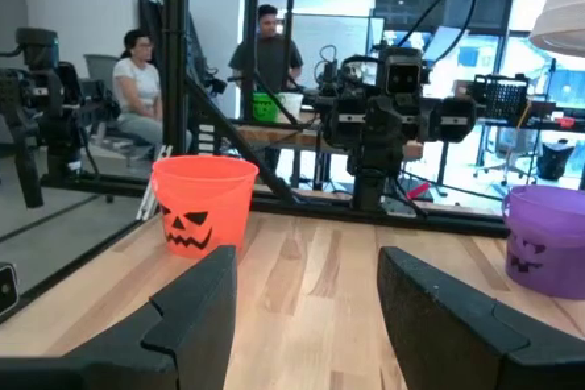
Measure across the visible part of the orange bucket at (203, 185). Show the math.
Physical size ≈ 11.8 cm
Opposite edges: (161, 206), (249, 206)
Apparent size = 249 - 161 = 88 px
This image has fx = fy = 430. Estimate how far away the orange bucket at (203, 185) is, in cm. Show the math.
Distance = focal length · physical size / apparent size = 430 · 11.8 / 88 = 57.7 cm
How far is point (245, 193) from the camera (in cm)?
57.1
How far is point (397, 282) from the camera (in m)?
0.094
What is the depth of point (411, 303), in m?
0.087
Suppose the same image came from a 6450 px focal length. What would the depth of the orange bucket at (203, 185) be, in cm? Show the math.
Distance = focal length · physical size / apparent size = 6450 · 11.8 / 88 = 864.9 cm
